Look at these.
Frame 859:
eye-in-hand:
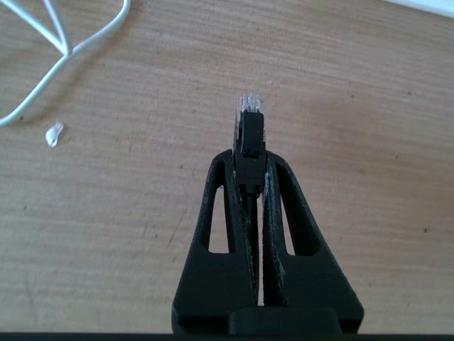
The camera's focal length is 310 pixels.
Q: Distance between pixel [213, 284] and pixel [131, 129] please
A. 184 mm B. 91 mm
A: B
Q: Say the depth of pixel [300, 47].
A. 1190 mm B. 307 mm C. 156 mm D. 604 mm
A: C
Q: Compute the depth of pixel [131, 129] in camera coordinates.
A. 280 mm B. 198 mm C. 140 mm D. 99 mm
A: C
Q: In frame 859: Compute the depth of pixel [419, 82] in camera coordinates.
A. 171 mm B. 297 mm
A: A
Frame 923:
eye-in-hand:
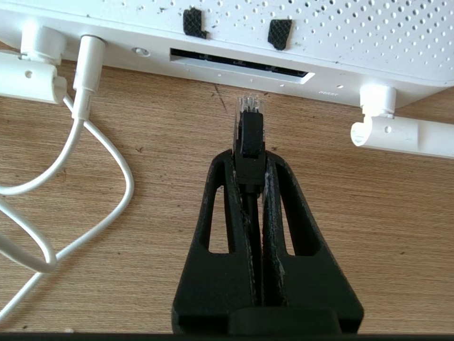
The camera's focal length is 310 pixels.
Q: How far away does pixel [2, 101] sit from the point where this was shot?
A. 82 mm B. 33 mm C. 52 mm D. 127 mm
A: D
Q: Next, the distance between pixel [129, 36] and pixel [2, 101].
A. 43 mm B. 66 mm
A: B
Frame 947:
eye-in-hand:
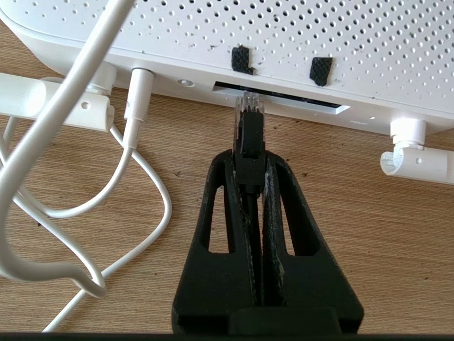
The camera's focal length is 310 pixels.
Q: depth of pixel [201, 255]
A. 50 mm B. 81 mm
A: B
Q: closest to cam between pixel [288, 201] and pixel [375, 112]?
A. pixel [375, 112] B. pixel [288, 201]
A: B
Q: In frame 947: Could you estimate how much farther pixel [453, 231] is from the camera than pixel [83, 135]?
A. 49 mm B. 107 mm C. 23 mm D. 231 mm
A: C
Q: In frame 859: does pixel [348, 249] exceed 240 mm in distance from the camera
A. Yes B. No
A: B
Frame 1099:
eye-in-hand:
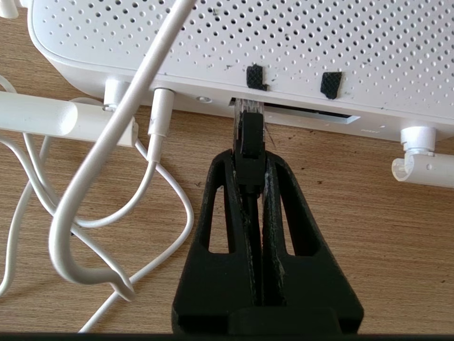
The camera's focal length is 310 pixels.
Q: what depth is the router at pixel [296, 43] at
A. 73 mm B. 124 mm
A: B
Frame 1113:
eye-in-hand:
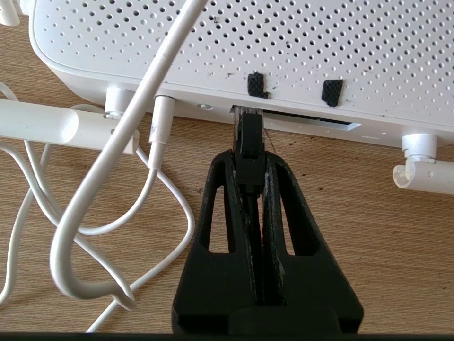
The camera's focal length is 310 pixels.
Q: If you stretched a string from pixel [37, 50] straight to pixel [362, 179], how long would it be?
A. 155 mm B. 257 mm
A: A
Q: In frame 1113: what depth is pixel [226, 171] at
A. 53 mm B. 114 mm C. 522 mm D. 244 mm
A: B
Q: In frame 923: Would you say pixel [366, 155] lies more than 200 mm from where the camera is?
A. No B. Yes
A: A
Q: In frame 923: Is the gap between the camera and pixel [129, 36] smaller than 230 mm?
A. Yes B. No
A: A
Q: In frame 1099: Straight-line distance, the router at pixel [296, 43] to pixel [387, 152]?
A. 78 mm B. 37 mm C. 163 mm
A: A
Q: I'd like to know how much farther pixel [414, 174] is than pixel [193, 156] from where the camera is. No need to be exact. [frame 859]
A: 23 mm
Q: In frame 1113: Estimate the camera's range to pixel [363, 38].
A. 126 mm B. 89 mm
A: A
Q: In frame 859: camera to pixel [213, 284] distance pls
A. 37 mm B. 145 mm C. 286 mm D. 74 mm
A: D
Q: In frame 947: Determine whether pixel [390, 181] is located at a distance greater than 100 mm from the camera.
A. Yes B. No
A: A
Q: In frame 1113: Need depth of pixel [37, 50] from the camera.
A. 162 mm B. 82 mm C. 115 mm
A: C
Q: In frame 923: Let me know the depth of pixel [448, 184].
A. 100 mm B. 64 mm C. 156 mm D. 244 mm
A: C
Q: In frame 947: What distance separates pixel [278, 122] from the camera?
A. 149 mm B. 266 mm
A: A
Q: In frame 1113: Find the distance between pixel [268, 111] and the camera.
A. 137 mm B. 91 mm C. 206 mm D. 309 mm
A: A
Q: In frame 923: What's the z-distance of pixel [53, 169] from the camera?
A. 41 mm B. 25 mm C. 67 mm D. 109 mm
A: D
